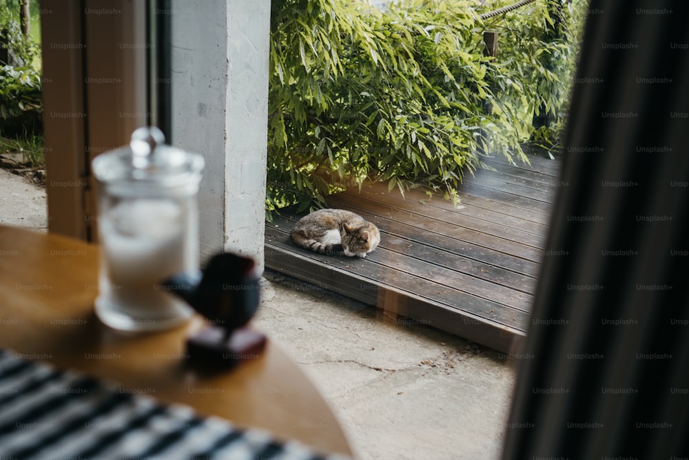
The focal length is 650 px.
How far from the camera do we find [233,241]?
217cm

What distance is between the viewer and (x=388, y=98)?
2.78 metres

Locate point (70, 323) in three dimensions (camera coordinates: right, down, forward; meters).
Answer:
(-0.28, 0.10, 0.67)

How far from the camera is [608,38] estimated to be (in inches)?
25.7

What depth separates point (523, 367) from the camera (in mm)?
792

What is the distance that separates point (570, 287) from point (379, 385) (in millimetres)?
1172

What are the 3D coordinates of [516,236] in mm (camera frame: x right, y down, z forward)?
(671, 24, 2523)

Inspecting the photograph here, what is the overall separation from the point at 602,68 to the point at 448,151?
2.05 metres

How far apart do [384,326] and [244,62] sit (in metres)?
0.98

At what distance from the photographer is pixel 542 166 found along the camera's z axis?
7.41 ft

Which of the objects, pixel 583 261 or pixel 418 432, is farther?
pixel 418 432

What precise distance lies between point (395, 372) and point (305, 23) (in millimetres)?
1406

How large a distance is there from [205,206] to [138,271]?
152 cm

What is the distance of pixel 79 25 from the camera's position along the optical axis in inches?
45.5

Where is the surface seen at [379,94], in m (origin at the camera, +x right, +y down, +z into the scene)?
(0.15, -0.58, 2.77)

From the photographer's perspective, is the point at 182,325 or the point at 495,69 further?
the point at 495,69

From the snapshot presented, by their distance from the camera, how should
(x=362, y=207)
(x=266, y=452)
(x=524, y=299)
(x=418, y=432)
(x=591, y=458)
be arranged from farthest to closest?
(x=362, y=207)
(x=524, y=299)
(x=418, y=432)
(x=591, y=458)
(x=266, y=452)

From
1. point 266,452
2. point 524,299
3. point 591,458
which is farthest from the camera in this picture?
point 524,299

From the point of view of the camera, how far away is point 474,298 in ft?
7.33

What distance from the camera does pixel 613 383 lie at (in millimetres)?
747

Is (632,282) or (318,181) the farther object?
(318,181)

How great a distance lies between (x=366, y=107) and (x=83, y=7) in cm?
171

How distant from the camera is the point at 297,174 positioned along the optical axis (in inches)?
112
